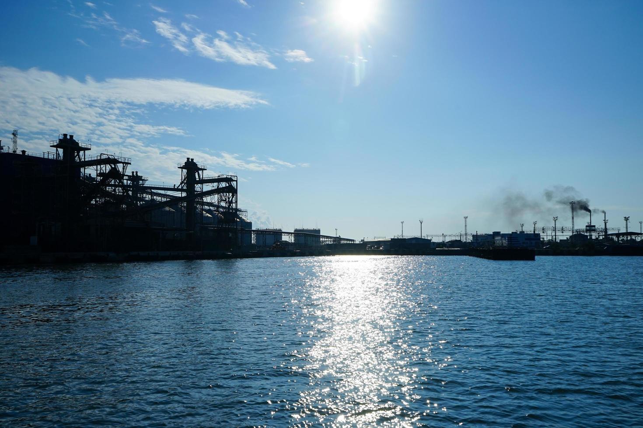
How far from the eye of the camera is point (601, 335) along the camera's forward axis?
26.1 metres

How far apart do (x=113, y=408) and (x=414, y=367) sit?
11722mm

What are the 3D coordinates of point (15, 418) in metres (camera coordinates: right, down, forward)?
(-9.33, 6.25, 13.64)

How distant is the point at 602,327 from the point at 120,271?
69.7 metres

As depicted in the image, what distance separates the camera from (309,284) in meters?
61.7

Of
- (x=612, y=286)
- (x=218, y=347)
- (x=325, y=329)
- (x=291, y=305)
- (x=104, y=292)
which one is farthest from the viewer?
(x=612, y=286)

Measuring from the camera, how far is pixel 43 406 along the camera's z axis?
577 inches

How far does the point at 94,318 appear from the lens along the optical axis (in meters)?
31.1

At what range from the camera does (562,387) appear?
1664cm

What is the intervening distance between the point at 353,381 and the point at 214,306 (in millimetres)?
22824

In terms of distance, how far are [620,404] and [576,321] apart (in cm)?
1716

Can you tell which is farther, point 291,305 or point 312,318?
point 291,305

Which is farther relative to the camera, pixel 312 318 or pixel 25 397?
pixel 312 318

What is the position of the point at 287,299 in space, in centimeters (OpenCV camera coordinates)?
(-334, 833, 4353)

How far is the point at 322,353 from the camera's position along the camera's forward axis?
21531 millimetres

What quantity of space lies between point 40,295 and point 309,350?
3399 centimetres

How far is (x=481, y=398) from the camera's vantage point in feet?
50.4

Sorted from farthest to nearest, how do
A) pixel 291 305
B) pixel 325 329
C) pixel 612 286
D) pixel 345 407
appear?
pixel 612 286 → pixel 291 305 → pixel 325 329 → pixel 345 407

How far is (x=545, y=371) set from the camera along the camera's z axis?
1870cm

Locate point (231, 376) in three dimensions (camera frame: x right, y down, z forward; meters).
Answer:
(-3.60, 6.52, 17.89)

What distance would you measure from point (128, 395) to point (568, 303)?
123 ft

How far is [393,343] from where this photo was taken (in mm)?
24062

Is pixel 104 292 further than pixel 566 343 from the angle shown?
Yes
